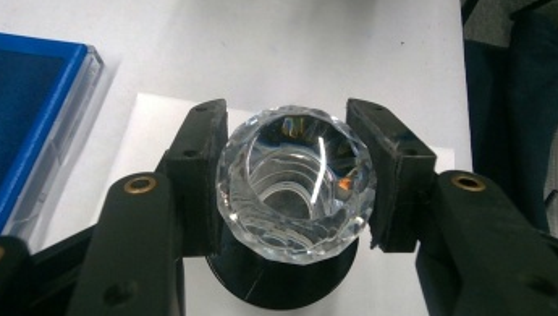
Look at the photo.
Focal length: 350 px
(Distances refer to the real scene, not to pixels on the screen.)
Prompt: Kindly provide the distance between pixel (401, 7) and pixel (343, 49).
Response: 46 mm

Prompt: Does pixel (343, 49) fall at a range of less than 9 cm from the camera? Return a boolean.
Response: false

